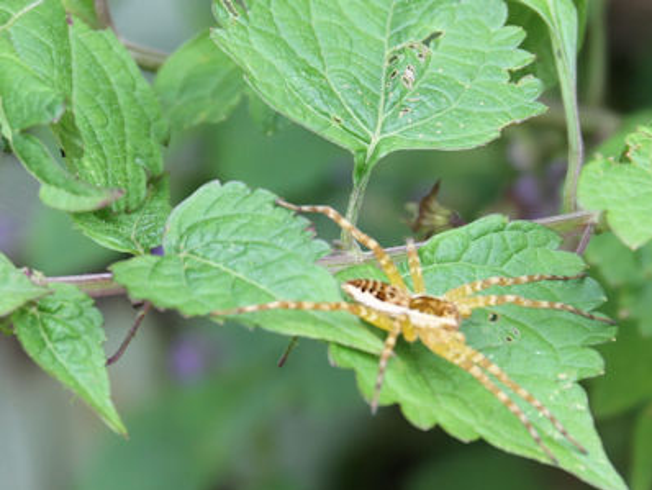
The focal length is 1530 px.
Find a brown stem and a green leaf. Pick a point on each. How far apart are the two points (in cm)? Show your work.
Brown stem: pixel (328, 261), depth ≈ 17.1 cm
Green leaf: pixel (508, 344), depth ≈ 16.7 cm
Gap across the image ≈ 2.2 cm
Depth gap = 17.1 - 16.7 = 0.4 cm
Distance = √(gap across the image² + depth gap²) = √(2.2² + 0.4²) = 2.2 cm
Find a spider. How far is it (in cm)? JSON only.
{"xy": [431, 318], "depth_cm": 16.7}
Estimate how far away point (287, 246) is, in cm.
16.0
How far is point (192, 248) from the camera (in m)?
0.163
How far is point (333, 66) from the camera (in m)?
0.176
